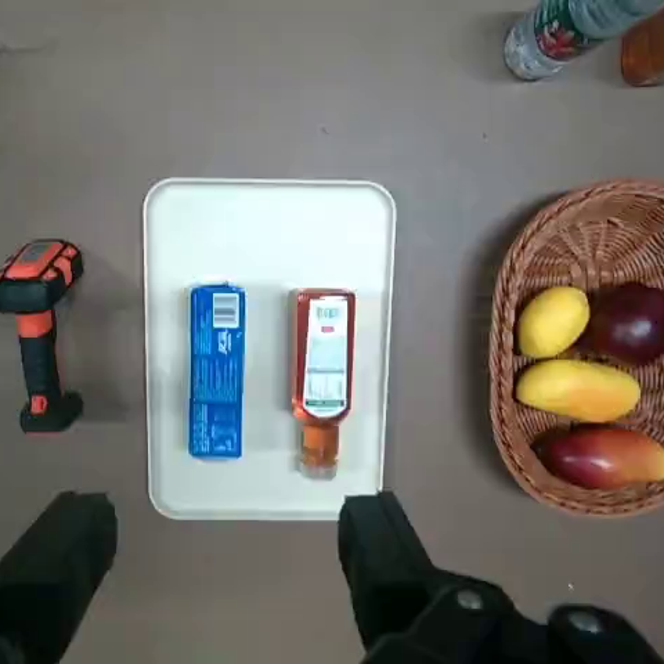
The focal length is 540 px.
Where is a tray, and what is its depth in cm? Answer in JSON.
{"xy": [270, 206], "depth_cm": 56.3}
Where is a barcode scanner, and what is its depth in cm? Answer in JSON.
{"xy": [36, 336], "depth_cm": 49.7}
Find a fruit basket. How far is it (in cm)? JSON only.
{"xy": [589, 347], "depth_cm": 56.7}
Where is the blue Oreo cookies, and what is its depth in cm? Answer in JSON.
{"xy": [216, 370], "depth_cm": 53.2}
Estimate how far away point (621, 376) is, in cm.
55.5
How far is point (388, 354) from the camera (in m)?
0.59
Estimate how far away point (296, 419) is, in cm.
59.9
